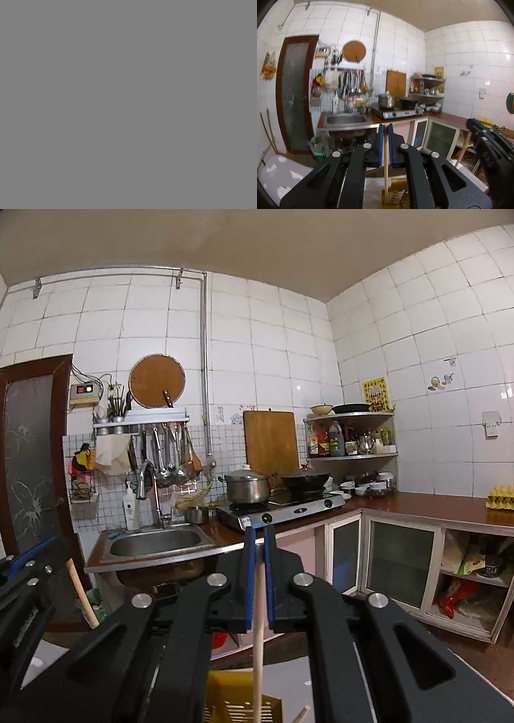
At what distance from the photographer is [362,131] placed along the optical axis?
1.023 metres

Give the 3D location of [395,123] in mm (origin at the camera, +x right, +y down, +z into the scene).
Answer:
(119, 246, 1121)

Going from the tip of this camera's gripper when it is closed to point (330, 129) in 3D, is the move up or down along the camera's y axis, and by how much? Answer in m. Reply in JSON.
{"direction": "down", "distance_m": 0.211}

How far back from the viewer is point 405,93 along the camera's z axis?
1909mm

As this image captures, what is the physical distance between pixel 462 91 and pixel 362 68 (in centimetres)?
177.0

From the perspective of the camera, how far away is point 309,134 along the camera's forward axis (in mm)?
1124

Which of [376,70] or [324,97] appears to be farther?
[376,70]

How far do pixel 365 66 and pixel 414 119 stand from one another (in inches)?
41.56

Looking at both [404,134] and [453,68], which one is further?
[453,68]

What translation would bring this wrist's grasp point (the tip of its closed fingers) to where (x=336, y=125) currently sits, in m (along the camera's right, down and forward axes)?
(-0.470, 0.183, 0.723)

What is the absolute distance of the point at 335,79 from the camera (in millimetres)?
1117

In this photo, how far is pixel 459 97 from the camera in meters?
1.470

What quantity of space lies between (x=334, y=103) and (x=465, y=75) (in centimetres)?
221.1

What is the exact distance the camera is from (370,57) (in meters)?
1.448

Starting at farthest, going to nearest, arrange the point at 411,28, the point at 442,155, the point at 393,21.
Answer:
the point at 411,28 > the point at 393,21 > the point at 442,155

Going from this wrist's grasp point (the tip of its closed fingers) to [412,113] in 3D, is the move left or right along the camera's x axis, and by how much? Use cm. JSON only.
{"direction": "right", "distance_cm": 37.6}

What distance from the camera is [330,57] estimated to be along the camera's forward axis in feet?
3.680

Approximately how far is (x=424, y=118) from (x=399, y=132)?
1.538ft

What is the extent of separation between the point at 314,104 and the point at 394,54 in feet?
5.094

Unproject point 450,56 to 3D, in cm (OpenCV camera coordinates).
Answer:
(133.3, -92.8, 154.0)

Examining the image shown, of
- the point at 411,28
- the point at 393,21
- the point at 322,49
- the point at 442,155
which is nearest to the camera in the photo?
the point at 322,49

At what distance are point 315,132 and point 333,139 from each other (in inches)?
12.41

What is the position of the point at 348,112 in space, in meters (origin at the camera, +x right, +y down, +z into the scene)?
(-0.517, 0.135, 1.323)

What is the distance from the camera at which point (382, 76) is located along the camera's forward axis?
1.603m

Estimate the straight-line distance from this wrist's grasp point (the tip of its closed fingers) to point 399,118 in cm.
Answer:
112.1

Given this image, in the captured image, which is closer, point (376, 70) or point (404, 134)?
point (404, 134)

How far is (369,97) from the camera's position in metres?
1.502
